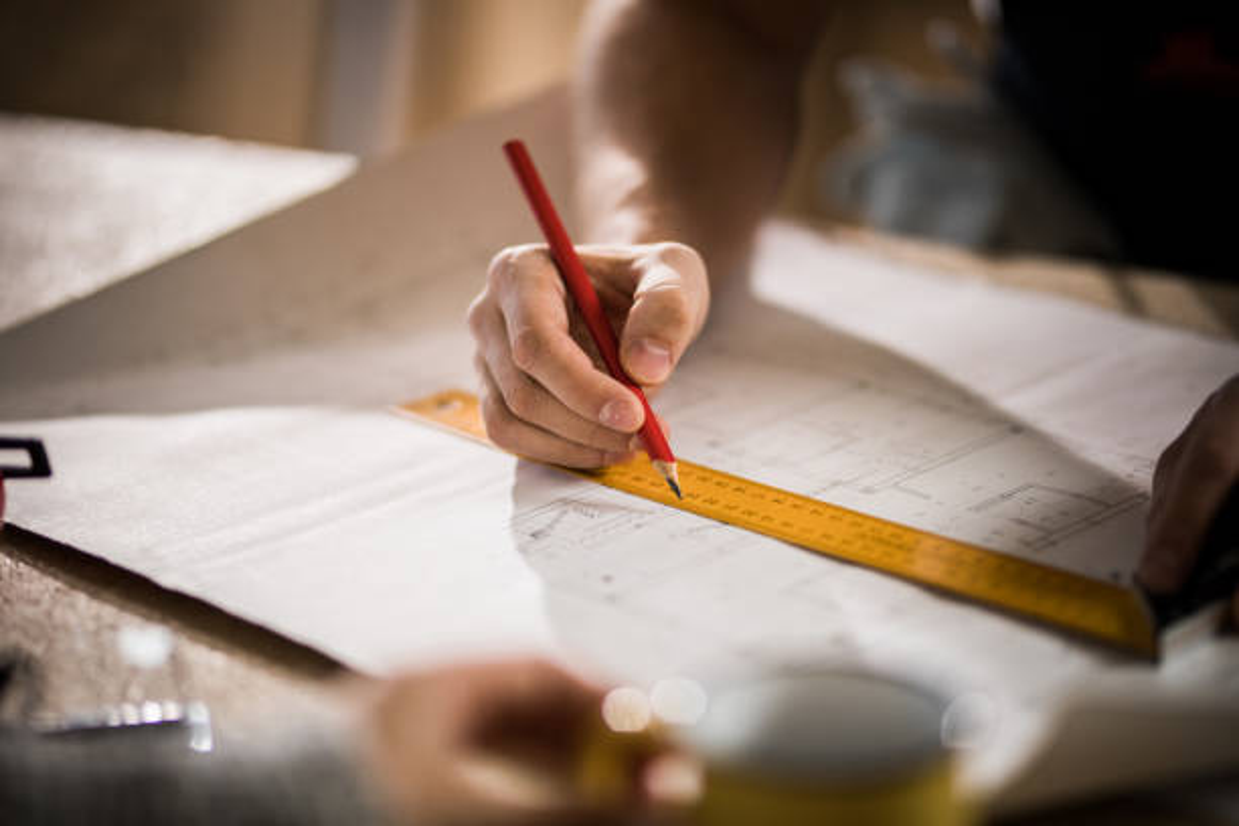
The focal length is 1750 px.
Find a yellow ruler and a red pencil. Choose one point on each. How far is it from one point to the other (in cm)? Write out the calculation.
Yellow ruler: pixel (869, 543), depth ~ 63.3 cm
Red pencil: pixel (590, 306), depth ~ 70.7 cm
Gap across the image ~ 13.7 cm
Depth gap = 70.7 - 63.3 = 7.4 cm
Distance = sqrt(gap across the image**2 + depth gap**2) = sqrt(13.7**2 + 7.4**2) = 15.6 cm
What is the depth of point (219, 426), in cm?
75.8
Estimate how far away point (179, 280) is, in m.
0.881
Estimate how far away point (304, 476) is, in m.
0.704
